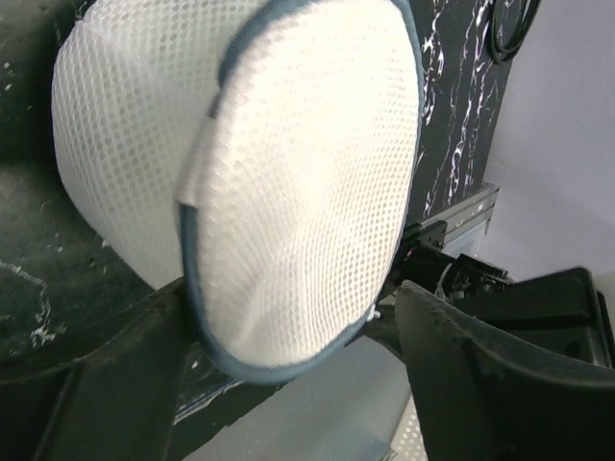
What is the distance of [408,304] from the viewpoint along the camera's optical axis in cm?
13.1

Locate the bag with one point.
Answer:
(285, 163)

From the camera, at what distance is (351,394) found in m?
0.589

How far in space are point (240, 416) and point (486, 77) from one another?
0.512 metres

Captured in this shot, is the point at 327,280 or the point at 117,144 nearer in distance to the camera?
the point at 117,144

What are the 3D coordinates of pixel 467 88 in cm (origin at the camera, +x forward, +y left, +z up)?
(52.2, -20.0, 17.7)

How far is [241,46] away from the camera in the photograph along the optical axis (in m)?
0.121

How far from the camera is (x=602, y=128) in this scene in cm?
58.9

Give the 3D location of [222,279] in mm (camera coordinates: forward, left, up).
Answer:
(135, 28, -16)

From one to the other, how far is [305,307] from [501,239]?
2.156ft

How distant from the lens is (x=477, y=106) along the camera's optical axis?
0.562 meters

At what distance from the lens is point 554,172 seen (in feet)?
2.129

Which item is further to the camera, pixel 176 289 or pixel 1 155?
pixel 1 155

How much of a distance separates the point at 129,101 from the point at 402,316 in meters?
0.124

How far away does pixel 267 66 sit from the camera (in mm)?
126

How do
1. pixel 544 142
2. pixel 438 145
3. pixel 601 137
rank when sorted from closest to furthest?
pixel 438 145
pixel 601 137
pixel 544 142

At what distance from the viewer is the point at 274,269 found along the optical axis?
0.164 meters

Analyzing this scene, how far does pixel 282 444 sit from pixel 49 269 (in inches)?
14.65
